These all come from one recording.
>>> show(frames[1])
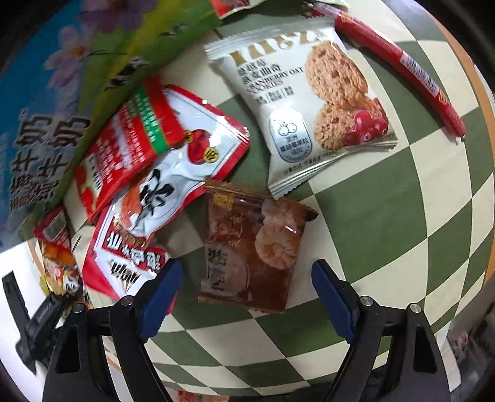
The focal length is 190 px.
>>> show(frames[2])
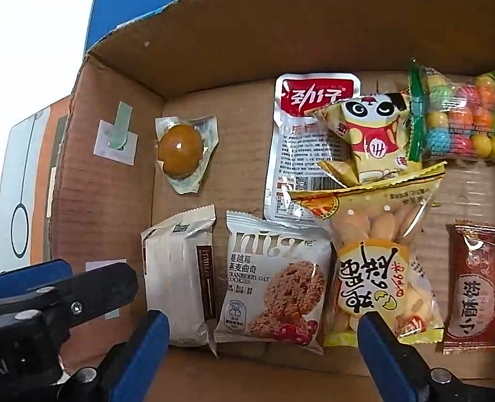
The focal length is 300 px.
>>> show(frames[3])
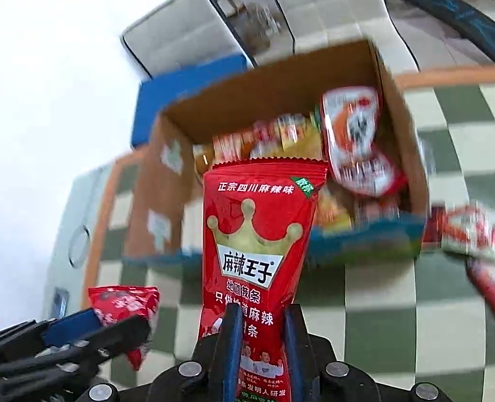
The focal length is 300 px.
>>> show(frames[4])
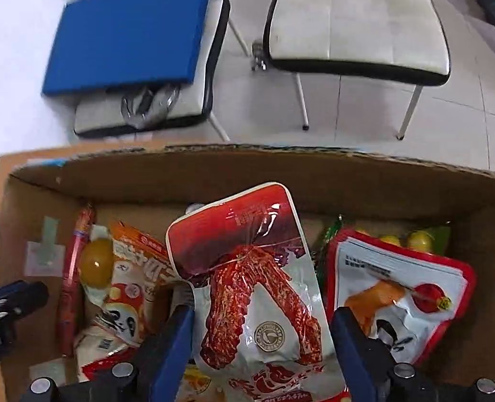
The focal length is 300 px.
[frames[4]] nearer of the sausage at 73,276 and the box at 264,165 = box
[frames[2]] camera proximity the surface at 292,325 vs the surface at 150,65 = surface at 292,325
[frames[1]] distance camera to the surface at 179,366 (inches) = 7.8
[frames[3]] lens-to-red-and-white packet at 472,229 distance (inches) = 9.8
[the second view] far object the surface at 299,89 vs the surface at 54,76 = surface at 54,76
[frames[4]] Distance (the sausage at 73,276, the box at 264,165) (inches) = 8.3
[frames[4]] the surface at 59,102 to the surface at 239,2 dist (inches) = 37.0
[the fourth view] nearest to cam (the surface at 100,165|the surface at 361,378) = surface at 361,378
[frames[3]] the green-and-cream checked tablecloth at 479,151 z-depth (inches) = 11.4
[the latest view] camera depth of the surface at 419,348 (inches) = 5.2
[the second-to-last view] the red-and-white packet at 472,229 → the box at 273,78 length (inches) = 12.4
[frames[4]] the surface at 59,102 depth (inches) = 27.9
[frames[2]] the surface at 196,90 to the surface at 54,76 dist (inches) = 24.6
